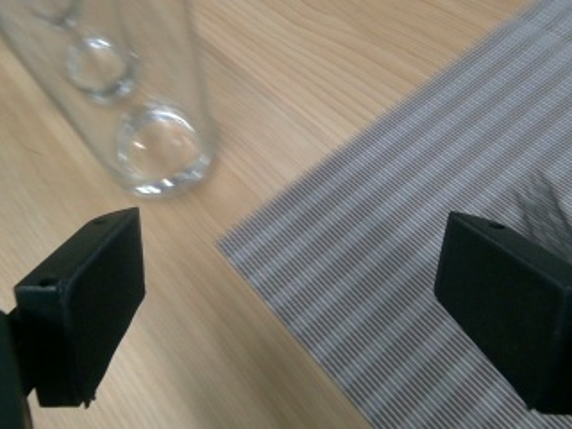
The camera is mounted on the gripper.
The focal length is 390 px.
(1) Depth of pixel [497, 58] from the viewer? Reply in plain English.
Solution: I'd estimate 9.0 in.
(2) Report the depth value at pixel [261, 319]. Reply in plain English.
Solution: 6.2 in or so.
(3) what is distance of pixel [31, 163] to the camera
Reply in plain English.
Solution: Somewhere near 7.6 in.
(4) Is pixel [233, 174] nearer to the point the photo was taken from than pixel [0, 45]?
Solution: yes
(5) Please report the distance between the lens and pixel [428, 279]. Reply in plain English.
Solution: 6.6 in from the camera.
